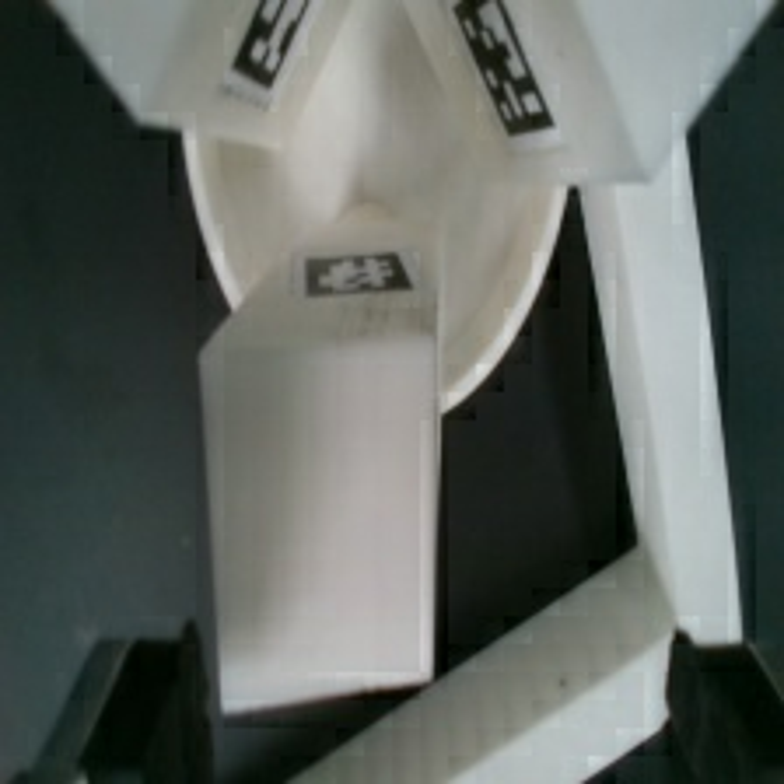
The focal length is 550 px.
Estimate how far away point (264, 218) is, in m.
0.161
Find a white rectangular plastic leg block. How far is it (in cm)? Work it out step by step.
Pixel: (323, 421)
Endpoints: (211, 477), (435, 463)
Apparent size = √((435 − 211)² + (477 − 463)²) = 224 px
True size ≈ 3.4 cm
Depth = focal length × true size / apparent size = 550 × 3.4 / 224 = 8.3 cm
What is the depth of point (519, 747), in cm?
18.5
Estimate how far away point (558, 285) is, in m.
0.185
